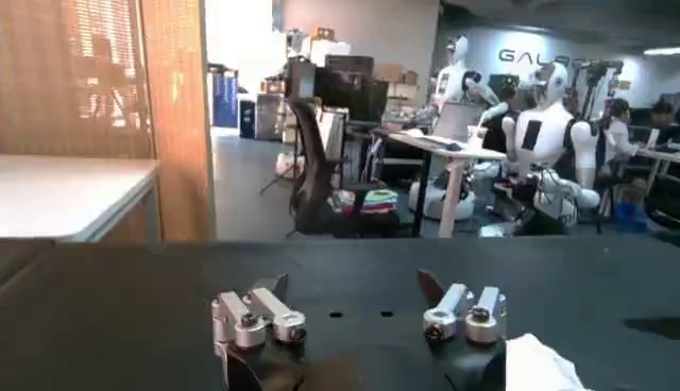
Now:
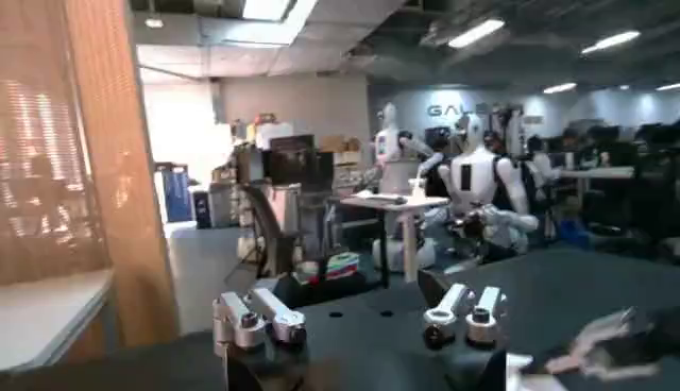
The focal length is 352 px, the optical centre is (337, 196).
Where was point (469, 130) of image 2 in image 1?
[550, 82]
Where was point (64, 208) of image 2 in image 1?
[120, 94]
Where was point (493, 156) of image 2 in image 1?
[570, 117]
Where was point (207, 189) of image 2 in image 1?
[255, 99]
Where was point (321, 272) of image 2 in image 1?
[357, 204]
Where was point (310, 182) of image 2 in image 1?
[360, 109]
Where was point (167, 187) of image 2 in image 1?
[216, 90]
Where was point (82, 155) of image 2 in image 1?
[137, 40]
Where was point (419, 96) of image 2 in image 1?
[494, 35]
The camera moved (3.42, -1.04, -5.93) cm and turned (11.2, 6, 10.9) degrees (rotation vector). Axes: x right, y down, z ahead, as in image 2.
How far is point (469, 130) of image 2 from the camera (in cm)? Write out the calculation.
In image 1: (550, 82)
Lens distortion: small
Without the rotation = (550, 82) rotated by (-11.2, -6, -10.9) degrees = (477, 127)
Shift in x = 477 - 469 = 8 px, too small to triangulate
Depth by eye ~ 215.9 cm
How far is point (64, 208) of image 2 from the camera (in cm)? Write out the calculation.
In image 1: (120, 94)
Lens distortion: small
Without the rotation = (120, 94) rotated by (-11.2, -6, -10.9) degrees = (62, 208)
Shift in x = 62 - 64 = -2 px, too small to triangulate
Depth by eye ~ 117.5 cm
